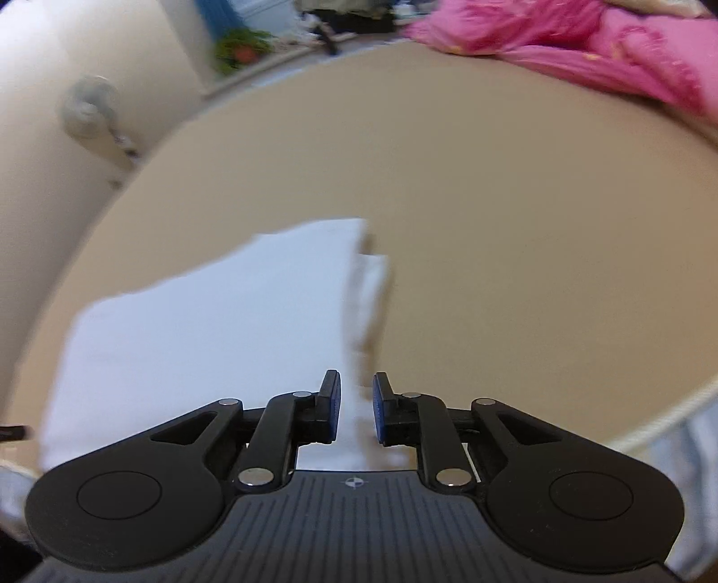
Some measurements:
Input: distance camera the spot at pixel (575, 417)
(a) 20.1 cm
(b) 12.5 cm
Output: (a)
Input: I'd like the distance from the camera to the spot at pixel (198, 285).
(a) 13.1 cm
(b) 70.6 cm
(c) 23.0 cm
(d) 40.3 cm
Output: (d)
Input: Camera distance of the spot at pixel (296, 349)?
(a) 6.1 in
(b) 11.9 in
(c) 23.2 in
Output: (b)
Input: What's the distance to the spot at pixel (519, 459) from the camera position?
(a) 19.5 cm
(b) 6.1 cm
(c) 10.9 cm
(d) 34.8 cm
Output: (b)
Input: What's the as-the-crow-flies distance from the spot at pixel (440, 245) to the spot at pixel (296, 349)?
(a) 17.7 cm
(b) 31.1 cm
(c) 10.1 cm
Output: (a)
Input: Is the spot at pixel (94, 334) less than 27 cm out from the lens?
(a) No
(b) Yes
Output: (a)
